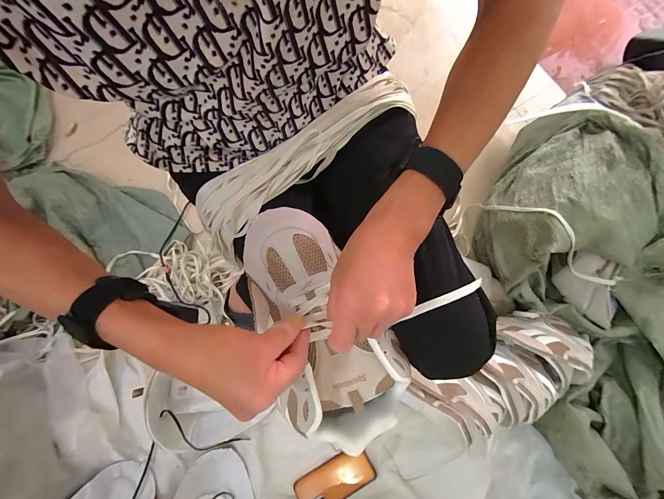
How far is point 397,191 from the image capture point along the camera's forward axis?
9.00 inches

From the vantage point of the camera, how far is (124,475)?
0.582 metres

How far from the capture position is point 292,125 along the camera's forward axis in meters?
0.333

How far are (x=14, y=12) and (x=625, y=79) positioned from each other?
99.4 cm

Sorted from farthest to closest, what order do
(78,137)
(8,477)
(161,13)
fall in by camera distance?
(78,137) → (8,477) → (161,13)

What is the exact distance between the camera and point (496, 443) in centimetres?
56.7

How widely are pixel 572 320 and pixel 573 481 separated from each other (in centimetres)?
30.7

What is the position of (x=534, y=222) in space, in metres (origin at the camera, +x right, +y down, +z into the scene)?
(0.356, -0.048, 0.498)

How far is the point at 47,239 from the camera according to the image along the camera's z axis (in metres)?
0.232

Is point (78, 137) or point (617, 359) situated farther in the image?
point (78, 137)

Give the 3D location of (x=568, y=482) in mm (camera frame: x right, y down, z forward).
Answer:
(453, 447, 545)

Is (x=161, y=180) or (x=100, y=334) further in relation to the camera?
(x=161, y=180)

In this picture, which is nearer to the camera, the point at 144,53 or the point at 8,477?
the point at 144,53

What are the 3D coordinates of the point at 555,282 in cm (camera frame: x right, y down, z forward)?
(44.0, 6.6, 55.9)

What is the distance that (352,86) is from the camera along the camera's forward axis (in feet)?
1.113

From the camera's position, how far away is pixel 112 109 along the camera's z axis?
0.769m

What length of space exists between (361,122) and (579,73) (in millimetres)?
887

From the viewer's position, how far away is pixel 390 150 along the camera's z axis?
33.5 centimetres

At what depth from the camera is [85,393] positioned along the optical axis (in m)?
0.613

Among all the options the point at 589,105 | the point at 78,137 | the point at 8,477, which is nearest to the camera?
the point at 8,477

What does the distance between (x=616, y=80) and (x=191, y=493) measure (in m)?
1.257

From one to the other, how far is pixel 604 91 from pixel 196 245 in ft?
3.288

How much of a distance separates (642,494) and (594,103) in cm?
76.6
